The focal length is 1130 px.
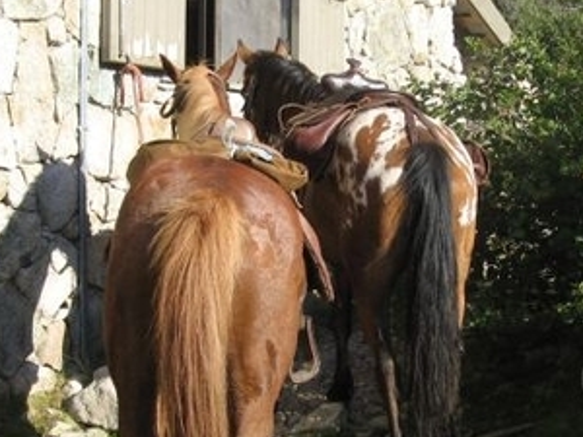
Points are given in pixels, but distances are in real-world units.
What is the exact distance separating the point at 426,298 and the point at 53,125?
2639 millimetres

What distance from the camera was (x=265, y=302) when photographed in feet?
11.7

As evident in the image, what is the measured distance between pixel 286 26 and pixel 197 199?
4.91 m

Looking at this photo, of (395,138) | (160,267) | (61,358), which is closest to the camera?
(160,267)

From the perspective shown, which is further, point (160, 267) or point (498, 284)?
point (498, 284)

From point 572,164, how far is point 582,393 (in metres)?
1.23

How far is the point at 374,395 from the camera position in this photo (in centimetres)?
671

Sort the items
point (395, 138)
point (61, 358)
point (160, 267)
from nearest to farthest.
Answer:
1. point (160, 267)
2. point (395, 138)
3. point (61, 358)

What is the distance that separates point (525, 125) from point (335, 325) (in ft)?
5.40

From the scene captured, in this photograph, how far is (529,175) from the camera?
20.1 feet

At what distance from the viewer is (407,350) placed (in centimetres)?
496

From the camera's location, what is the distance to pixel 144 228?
3497 millimetres

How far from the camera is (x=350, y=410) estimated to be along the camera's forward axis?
6.43 meters

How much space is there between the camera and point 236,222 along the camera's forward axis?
3.42 m

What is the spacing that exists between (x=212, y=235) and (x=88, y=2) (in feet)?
11.9

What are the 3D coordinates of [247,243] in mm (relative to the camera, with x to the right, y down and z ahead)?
(-136, 79, 3526)

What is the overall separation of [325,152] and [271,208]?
1.66m

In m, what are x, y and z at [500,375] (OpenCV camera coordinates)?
(1.25, 0.94, 6.66)

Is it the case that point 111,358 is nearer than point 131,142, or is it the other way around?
point 111,358

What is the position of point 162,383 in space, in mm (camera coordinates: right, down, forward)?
(-368, 472, 3232)

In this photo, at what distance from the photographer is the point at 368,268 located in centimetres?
522

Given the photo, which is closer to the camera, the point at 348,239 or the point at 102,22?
the point at 348,239

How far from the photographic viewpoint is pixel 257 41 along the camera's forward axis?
8.42 m
